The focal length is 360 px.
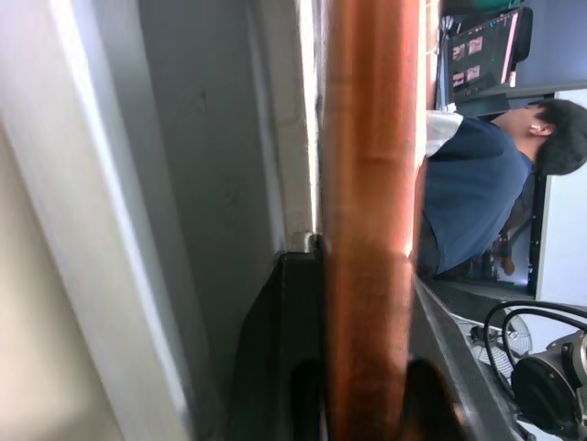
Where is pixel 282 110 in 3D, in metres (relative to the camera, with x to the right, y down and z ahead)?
(-0.003, -0.039, 0.126)

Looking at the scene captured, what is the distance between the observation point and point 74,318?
0.065m

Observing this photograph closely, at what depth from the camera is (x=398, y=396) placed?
5.7 cm

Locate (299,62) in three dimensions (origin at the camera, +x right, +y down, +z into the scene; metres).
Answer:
(0.002, -0.054, 0.122)

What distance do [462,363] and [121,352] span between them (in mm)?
59

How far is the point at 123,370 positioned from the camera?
6.4 centimetres

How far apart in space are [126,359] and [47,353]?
0.014 m

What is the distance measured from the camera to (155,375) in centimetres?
6.4

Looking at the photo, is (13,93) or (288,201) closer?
(13,93)

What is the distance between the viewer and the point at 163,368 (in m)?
0.064

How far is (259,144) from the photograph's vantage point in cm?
11.8

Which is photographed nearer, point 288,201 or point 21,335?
point 21,335

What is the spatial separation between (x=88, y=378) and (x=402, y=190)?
0.217 ft

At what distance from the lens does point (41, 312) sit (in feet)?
0.203

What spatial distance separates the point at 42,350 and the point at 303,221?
86mm

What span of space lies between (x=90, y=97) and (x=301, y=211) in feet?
0.283

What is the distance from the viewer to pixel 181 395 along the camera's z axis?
66 mm

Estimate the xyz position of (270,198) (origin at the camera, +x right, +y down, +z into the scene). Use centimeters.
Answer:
(-0.8, -0.8, 12.4)

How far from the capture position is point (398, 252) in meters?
0.054

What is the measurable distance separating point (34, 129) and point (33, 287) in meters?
0.027
